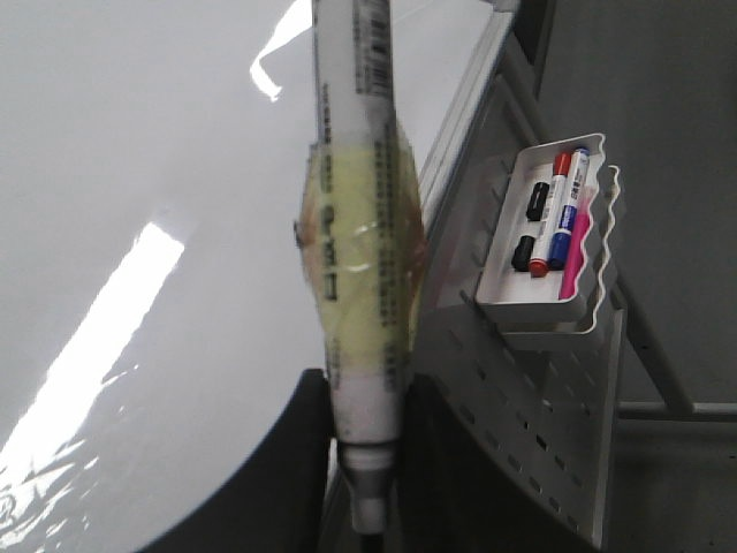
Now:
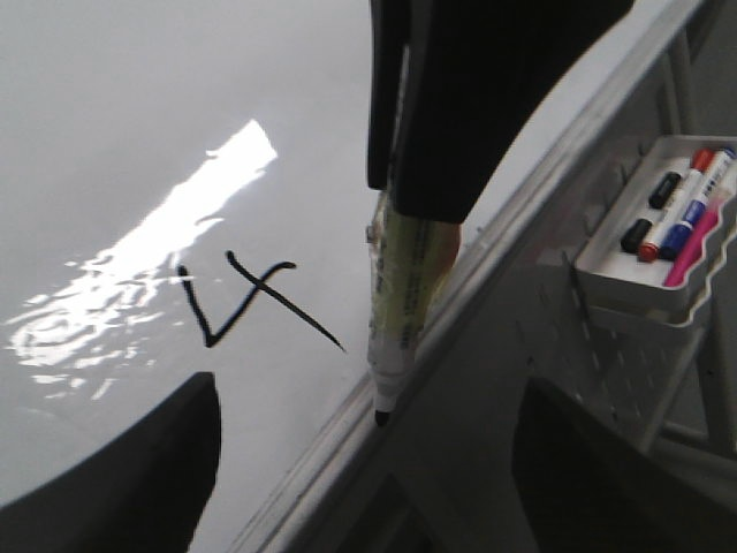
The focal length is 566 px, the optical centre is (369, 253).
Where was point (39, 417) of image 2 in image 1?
out of view
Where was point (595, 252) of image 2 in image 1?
[492, 280]
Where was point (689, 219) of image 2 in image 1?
[565, 225]
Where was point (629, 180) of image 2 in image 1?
[504, 199]
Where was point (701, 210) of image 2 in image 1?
[574, 213]
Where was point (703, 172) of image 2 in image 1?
[566, 175]
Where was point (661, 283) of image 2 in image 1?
[557, 297]
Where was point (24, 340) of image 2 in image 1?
out of view
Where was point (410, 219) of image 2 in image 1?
moved
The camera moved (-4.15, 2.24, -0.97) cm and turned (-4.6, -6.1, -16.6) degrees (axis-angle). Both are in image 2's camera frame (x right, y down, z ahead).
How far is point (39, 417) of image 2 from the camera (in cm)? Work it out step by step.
In image 1: out of view, so can't triangulate
Depth by eye ≈ 23.2 cm
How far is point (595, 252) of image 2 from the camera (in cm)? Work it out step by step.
In image 1: (492, 280)
Lens distortion: small
Without the rotation = (492, 280) rotated by (4.6, 6.1, 16.6) degrees = (549, 279)
Shift in x = 549 - 595 = -46 px
Pixels from centre = 549 - 369 = 180 px
Depth = (focal length * move right - pixels from centre * move ahead) / shift = (566 * (-4.15) - 180 * (-0.97)) / (-46) = (-2348.9 - (-174.6)) / (-46) = -2174.3 / (-46) = 47.3 cm
